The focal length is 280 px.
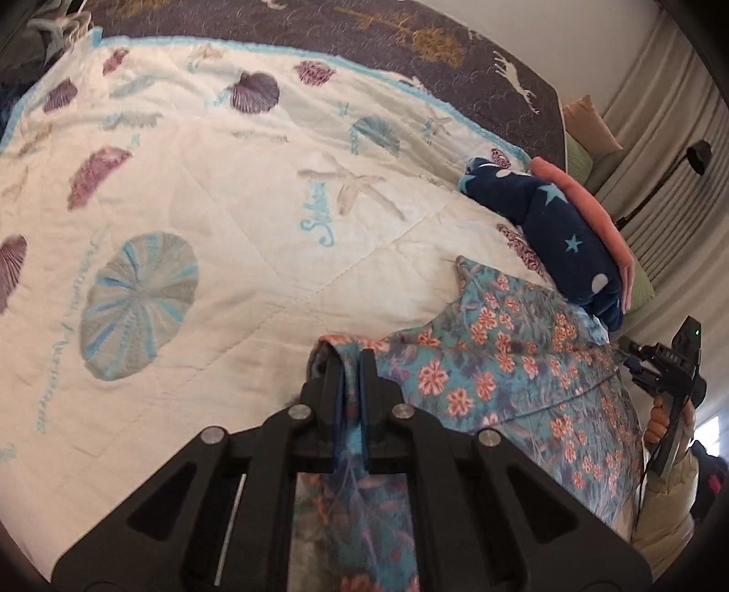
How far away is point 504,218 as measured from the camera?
390 mm

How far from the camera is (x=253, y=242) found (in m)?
0.180

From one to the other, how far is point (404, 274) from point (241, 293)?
0.386 ft

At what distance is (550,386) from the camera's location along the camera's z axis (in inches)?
6.24

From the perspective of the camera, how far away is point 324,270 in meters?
0.185

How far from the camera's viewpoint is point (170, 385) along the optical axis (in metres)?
0.115

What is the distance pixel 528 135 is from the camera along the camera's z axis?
74.5 cm

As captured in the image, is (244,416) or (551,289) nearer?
(244,416)

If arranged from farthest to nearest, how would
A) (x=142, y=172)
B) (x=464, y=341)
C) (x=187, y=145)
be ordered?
(x=187, y=145) → (x=142, y=172) → (x=464, y=341)

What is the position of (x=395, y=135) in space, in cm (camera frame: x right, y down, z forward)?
(8.7, -30.9, 50.7)

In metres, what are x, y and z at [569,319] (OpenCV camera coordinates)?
(0.259, 0.038, 0.261)

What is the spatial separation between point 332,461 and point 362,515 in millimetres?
53

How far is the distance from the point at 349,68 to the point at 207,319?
627 millimetres

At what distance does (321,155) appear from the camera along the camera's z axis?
28.7 cm

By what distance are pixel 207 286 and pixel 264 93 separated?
0.450 meters

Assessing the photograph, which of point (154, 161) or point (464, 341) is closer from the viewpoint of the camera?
point (464, 341)

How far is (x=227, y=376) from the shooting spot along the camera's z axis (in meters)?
0.126
